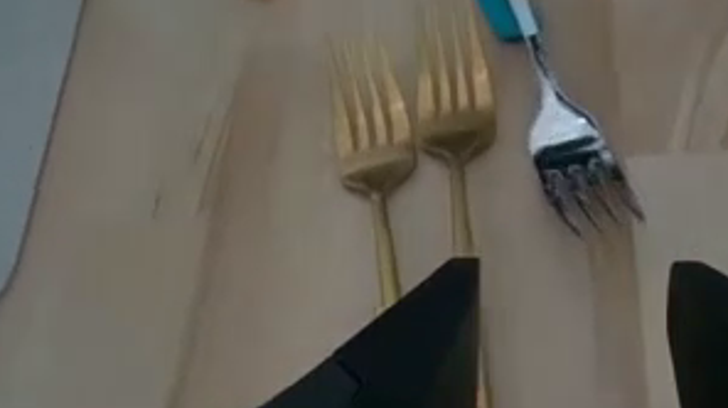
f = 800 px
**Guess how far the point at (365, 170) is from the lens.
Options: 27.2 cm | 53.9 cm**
27.2 cm

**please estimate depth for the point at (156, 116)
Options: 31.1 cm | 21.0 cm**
31.1 cm

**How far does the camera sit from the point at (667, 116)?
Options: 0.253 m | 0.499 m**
0.253 m

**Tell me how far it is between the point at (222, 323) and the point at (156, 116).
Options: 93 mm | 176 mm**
93 mm

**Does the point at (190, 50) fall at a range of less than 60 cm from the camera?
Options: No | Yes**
Yes

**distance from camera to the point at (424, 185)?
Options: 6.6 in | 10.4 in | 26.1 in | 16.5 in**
10.4 in

